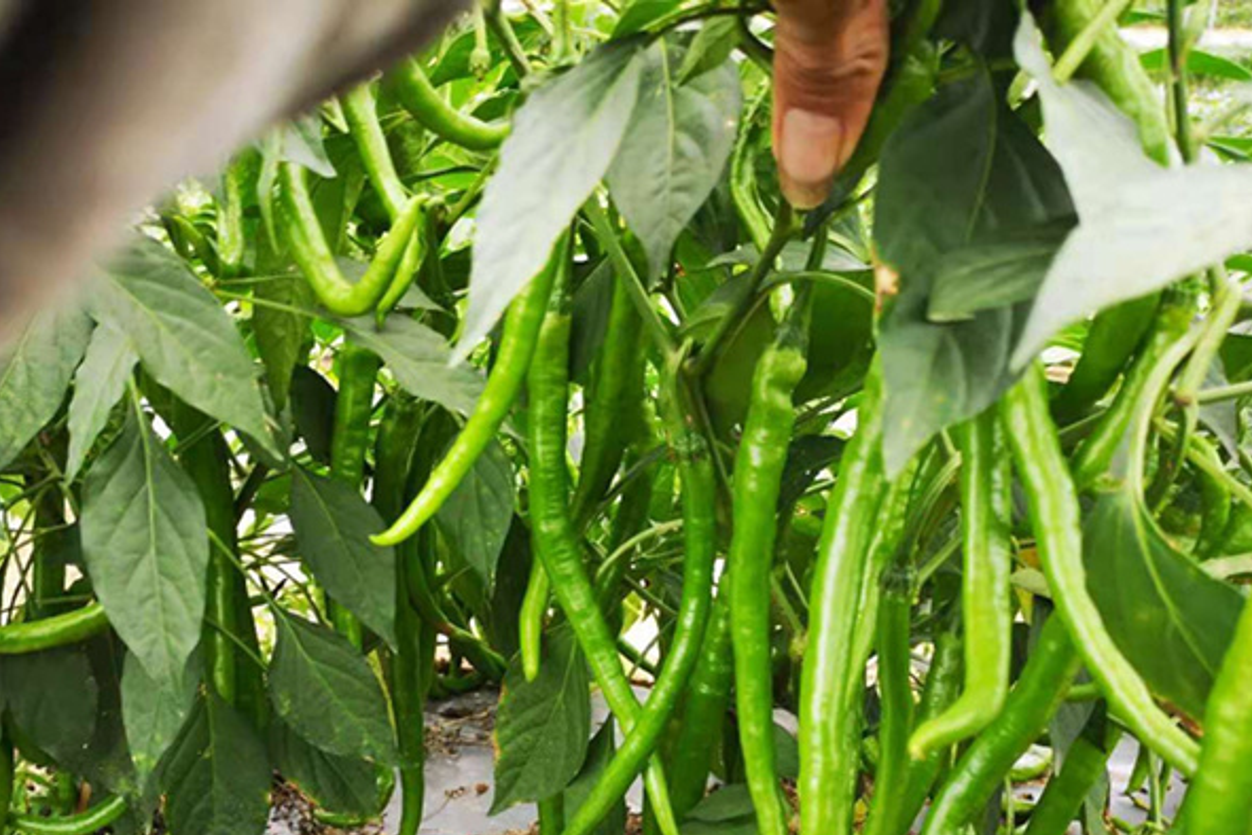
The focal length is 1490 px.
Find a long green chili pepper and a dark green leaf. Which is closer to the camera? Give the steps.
Long green chili pepper: pixel (825, 704), depth ≈ 41.5 cm
Dark green leaf: pixel (547, 176), depth ≈ 34.0 cm
Compare the depths: 34.0 < 41.5
Closer: dark green leaf
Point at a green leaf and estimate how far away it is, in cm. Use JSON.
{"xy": [939, 219], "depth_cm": 34.5}
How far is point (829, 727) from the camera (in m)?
0.41
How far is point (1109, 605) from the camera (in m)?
0.36
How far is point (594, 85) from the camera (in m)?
0.37
